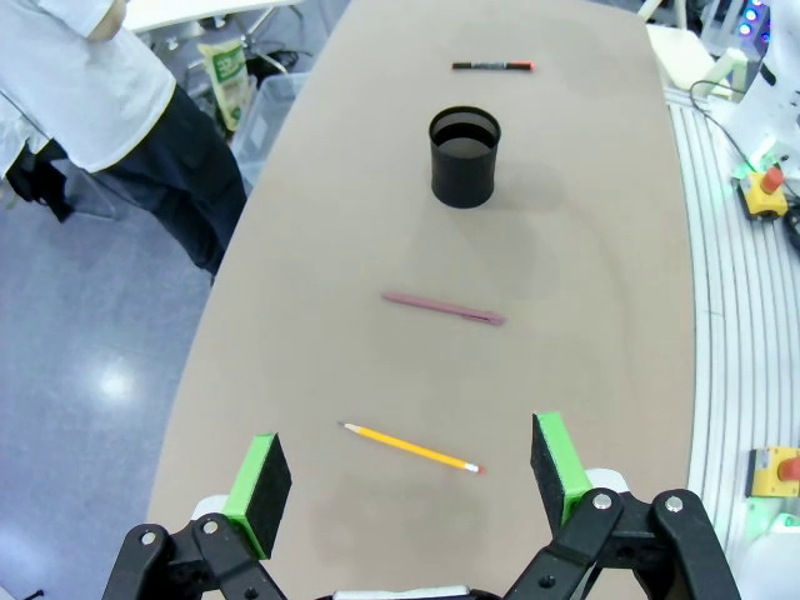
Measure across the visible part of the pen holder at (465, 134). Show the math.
Actual size ≈ 7.2 cm
Edge pixels: (431, 157), (495, 157)
Size in pixels = 495 - 431 = 64 px
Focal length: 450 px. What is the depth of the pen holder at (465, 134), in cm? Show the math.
Depth = focal length · actual size / size in pixels = 450 · 7.2 / 64 = 50.6 cm
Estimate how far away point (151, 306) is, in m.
1.644
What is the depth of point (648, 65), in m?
0.645
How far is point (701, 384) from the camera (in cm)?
57.6
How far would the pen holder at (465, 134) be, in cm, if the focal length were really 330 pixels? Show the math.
Depth = focal length · actual size / size in pixels = 330 · 7.2 / 64 = 37.1 cm
